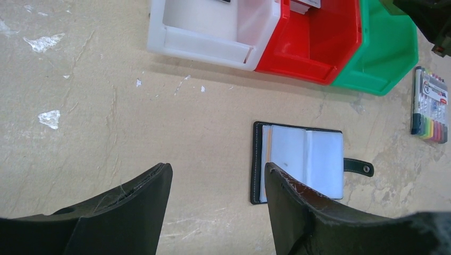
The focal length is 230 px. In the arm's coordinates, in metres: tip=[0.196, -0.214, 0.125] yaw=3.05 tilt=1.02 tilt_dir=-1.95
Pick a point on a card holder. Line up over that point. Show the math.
Card holder: pixel (301, 135)
Spot straight below the gripper: (177, 164)
Offset right in the image ≈ 0.166 m
Offset up in the image ≈ 0.037 m
Image right, in the arm's axes = (cos(yaw), sin(yaw)) = (cos(3.05), sin(3.05)) = (-0.996, 0.091)
Image up, in the arm's axes = (-sin(yaw), cos(yaw)) = (-0.091, -0.996)
Move = offset right × image right + offset up × image up = 0.166 × (-0.996, 0.091) + 0.037 × (-0.091, -0.996) = (-0.169, -0.022) m
Goal = tip + move = (0.196, -0.214) + (-0.169, -0.022) = (0.027, -0.236) m
Distance to move = √((-0.169)² + (-0.022)²) = 0.170 m
Already lined up (within 0.02 m)? 0.170 ≥ 0.02, so no
